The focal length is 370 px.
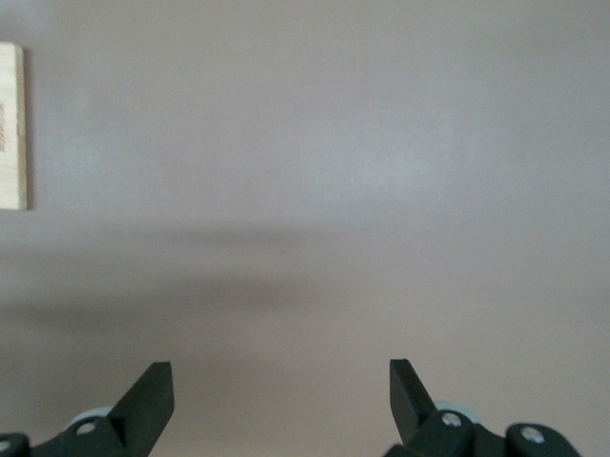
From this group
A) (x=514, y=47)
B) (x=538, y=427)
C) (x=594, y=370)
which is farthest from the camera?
(x=594, y=370)

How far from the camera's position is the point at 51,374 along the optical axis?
0.578m

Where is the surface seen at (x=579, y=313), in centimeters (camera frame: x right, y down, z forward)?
(40.7, 12.5, 54.5)

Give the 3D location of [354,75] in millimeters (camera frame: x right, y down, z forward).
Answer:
(67, -222, 528)

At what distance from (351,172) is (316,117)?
0.309 ft

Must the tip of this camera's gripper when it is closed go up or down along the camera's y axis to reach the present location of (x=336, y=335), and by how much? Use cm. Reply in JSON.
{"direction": "down", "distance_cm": 10.1}

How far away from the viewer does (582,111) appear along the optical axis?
0.521 m

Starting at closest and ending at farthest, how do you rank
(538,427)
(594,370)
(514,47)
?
(538,427)
(514,47)
(594,370)

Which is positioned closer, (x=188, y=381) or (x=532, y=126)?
(x=532, y=126)

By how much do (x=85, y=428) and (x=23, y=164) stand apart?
1.939 ft

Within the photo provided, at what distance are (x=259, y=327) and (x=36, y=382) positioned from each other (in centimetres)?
36.9

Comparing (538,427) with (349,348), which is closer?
(538,427)

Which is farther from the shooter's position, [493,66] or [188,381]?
[188,381]

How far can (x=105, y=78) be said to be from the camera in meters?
0.540

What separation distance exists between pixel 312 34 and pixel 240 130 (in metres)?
0.171

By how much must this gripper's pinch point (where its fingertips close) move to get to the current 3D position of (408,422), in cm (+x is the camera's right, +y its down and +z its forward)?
(4.5, 0.5, -4.1)

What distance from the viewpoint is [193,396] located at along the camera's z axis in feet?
1.884

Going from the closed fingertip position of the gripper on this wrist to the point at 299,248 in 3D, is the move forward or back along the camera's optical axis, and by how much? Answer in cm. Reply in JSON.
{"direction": "forward", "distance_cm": 38.7}

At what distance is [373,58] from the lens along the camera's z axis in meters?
0.525

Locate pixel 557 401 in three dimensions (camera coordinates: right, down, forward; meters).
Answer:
(0.381, 0.262, 0.557)

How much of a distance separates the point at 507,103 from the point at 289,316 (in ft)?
1.461

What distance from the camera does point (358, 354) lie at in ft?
1.842

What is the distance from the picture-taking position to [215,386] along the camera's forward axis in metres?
0.572

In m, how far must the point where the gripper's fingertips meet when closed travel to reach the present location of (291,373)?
0.435

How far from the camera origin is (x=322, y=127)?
1.757 ft

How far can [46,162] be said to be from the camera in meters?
0.552

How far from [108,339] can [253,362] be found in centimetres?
23.0
